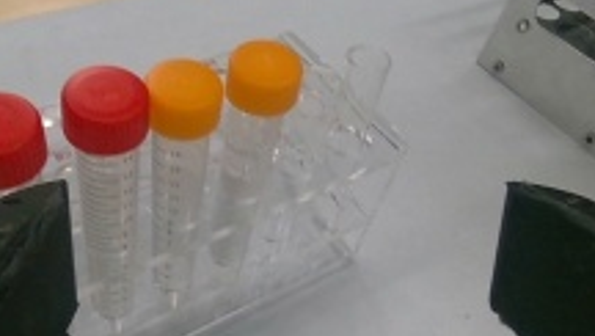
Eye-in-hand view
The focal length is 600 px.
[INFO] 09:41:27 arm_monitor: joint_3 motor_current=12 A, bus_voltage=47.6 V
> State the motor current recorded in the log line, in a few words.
12 A
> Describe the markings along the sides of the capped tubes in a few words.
Fine horizontal graduation lines
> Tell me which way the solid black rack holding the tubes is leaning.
The rack holding the tubes isn't black; it's clear and see-through.
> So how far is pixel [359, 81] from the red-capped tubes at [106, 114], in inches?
4
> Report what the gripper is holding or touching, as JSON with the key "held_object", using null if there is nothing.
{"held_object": null}
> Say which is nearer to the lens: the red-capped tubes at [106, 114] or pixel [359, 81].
red-capped tubes at [106, 114]
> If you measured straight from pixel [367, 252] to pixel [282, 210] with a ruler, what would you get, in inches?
3
